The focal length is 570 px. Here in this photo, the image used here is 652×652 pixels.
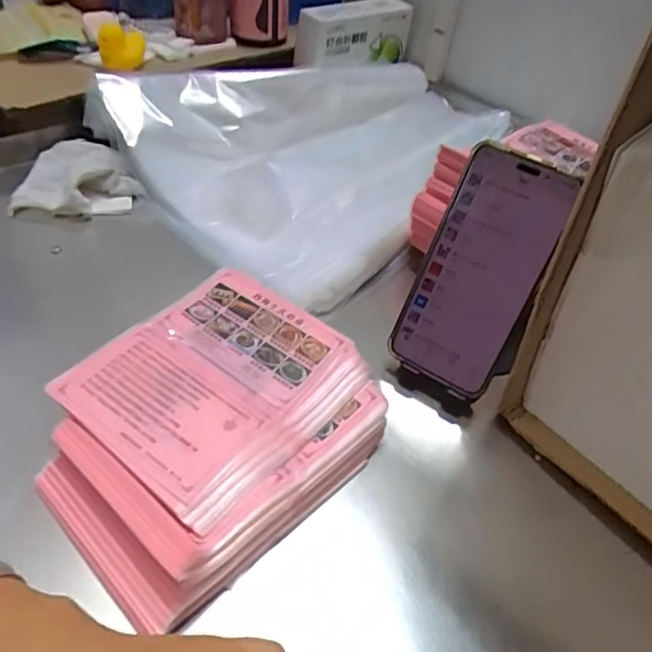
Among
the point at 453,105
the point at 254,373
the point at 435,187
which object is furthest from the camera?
the point at 453,105

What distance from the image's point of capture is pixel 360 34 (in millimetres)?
714

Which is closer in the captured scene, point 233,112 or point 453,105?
point 233,112

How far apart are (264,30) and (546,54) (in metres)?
0.422

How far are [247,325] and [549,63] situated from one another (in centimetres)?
70.7

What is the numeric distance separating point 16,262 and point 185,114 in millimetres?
239

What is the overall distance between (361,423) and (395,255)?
0.195 m

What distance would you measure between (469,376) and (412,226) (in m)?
0.172

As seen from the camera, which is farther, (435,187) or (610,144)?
(435,187)

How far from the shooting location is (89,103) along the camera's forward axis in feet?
1.844

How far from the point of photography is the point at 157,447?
0.325 meters

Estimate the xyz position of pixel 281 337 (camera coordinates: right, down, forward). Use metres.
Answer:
(-0.031, 0.008, 0.398)

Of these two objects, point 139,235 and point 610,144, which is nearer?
point 610,144

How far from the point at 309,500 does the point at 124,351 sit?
150 mm

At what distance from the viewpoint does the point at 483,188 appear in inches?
14.80

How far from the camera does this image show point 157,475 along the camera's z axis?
312 millimetres

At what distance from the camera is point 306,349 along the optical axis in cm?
39.2

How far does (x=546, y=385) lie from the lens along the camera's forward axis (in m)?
0.381

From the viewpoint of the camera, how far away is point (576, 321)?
0.345 m

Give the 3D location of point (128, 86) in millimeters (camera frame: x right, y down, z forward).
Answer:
(-200, -243, 583)

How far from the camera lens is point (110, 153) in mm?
572

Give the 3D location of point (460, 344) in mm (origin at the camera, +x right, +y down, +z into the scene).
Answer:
(94, 13, 403)

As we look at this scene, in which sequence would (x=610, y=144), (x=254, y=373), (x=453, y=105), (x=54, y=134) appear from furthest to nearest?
(x=453, y=105) → (x=54, y=134) → (x=254, y=373) → (x=610, y=144)
